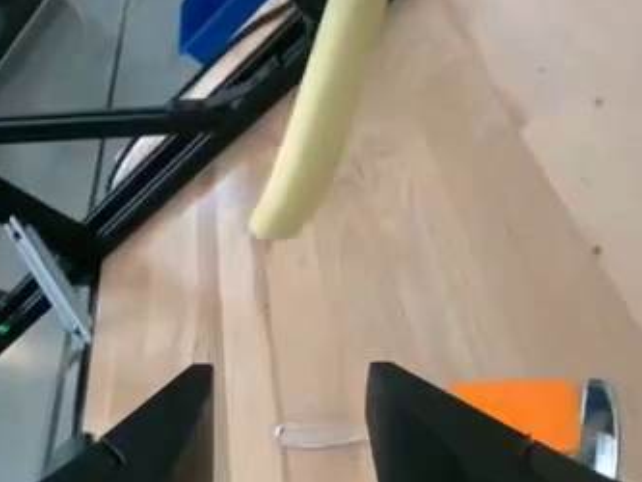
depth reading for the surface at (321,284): 41 centimetres
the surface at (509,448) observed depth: 7 centimetres
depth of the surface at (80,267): 65 centimetres
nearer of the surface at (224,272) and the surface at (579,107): the surface at (579,107)
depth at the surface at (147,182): 64 centimetres
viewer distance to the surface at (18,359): 274 centimetres
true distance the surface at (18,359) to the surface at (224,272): 268 centimetres
